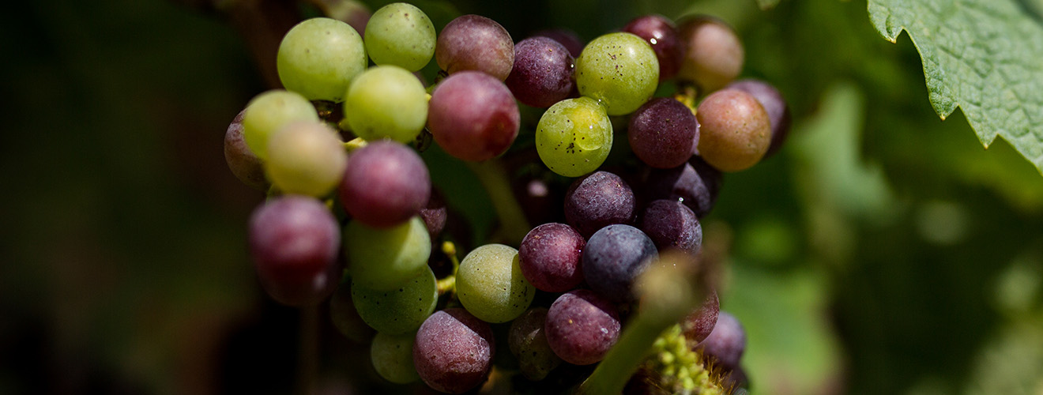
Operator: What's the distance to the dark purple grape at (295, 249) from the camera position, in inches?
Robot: 4.9 in
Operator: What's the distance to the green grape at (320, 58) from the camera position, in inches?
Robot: 5.9 in
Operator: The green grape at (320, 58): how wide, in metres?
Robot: 0.013 m
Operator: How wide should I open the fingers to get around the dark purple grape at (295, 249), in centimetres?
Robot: 1.4 cm
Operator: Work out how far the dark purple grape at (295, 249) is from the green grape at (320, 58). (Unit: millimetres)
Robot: 38 mm
